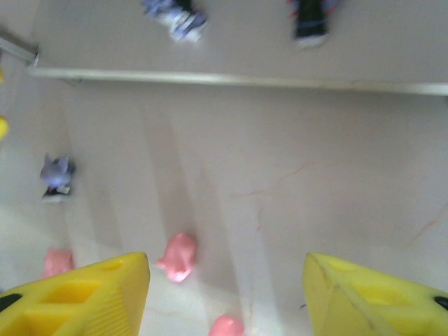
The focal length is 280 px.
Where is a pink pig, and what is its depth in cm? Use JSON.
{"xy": [178, 262], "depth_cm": 26.9}
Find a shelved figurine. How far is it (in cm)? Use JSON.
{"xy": [185, 21], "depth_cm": 23.8}
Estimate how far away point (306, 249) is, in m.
0.248
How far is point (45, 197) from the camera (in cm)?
36.6
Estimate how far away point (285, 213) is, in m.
0.260
